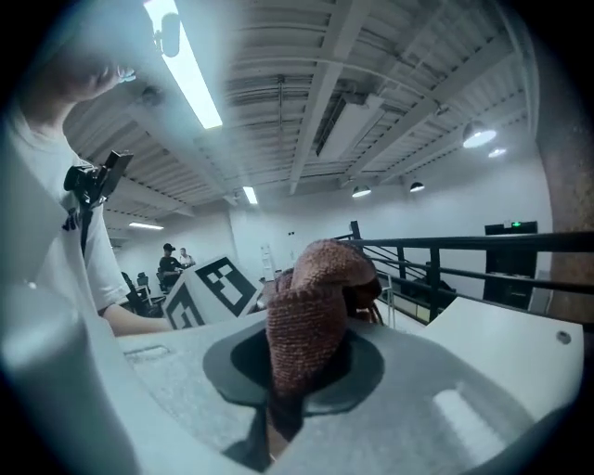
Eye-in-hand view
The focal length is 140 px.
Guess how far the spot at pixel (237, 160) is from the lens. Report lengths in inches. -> From the viewpoint of this photo, the spot at pixel (237, 160) is 101.6 inches away.
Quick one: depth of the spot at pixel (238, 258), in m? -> The z-distance from the camera to the spot at pixel (238, 258) is 4.377 metres.
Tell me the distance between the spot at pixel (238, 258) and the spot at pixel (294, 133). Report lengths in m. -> The segment joining the spot at pixel (238, 258) and the spot at pixel (294, 133) has a length of 3.872 metres.
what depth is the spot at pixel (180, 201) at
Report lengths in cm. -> The z-distance from the camera to the spot at pixel (180, 201) is 347.3 centimetres.
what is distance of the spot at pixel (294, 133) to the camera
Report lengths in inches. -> In camera coordinates, the spot at pixel (294, 133) has a depth of 85.0 inches.
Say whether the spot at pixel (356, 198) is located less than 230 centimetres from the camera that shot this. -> no
